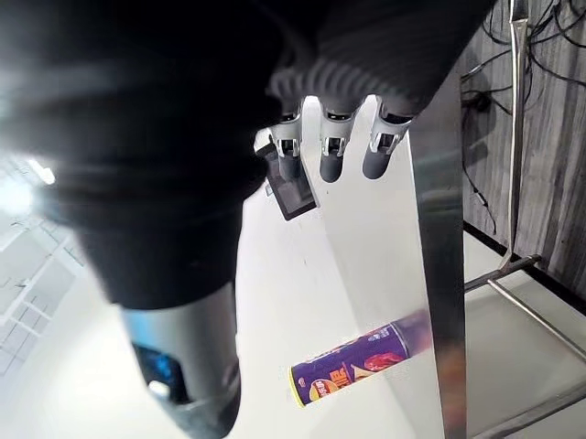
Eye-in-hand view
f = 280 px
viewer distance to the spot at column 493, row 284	90.2 centimeters
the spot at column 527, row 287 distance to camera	86.9 centimeters
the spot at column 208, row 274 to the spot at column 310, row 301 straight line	84.4 centimeters
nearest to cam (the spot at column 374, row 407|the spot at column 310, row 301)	the spot at column 374, row 407
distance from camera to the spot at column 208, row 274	6.2 centimeters
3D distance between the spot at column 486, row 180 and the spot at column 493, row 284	41.1 centimeters
